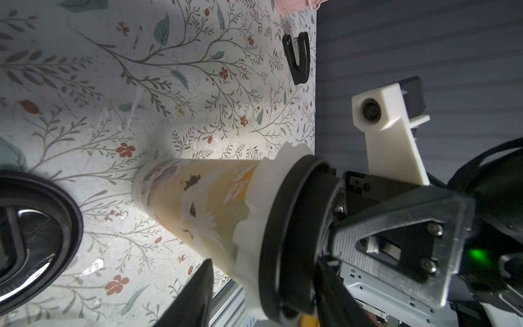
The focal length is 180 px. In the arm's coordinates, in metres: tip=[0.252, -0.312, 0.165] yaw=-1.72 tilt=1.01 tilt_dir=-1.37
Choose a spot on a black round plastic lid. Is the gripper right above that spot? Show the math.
Black round plastic lid: at (58, 224)
Spot straight below the gripper: (260, 267)
Offset right in the picture ≈ -0.049 m
Offset up in the picture ≈ 0.005 m
Picture right, in the arm's axes = (cos(yaw), sin(yaw)) = (cos(-1.72), sin(-1.72)) = (-0.149, -0.989)
Picture up, in the arm's axes = (-sin(yaw), cos(yaw)) = (0.989, -0.149)
Move = offset right × picture right + offset up × picture up = -0.049 × (-0.149, -0.989) + 0.005 × (0.989, -0.149) = (0.012, 0.048) m
New position = tip + move = (0.252, -0.312) + (0.012, 0.048) = (0.264, -0.264) m
Length of the move = √(0.012² + 0.048²) = 0.049 m
Lined up (within 0.02 m)? 0.049 ≥ 0.02, so no
